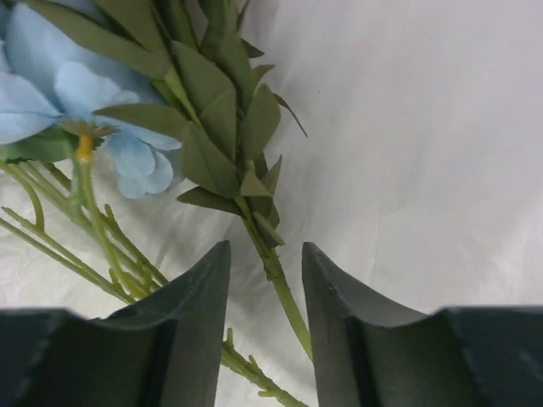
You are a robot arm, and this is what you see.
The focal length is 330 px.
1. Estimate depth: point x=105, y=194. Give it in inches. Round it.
5
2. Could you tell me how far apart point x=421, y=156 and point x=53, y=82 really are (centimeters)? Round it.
15
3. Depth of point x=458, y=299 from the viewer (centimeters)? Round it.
19
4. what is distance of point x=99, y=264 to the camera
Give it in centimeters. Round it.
14
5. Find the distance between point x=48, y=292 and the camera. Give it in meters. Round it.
0.14
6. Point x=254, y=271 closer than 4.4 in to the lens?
no
